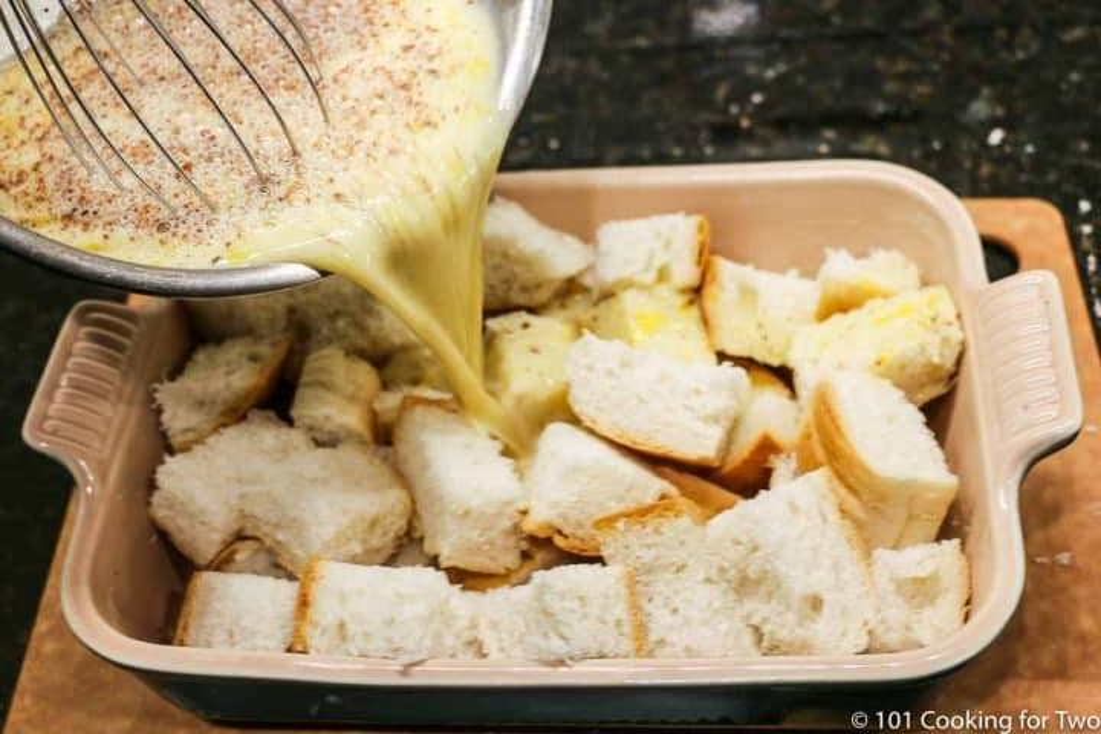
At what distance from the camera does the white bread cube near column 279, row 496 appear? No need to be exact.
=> Approximately 57cm.
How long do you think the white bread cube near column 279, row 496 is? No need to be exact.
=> Approximately 8cm.
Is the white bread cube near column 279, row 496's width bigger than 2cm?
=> Yes.
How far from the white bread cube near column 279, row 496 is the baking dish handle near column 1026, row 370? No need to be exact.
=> Approximately 23cm.
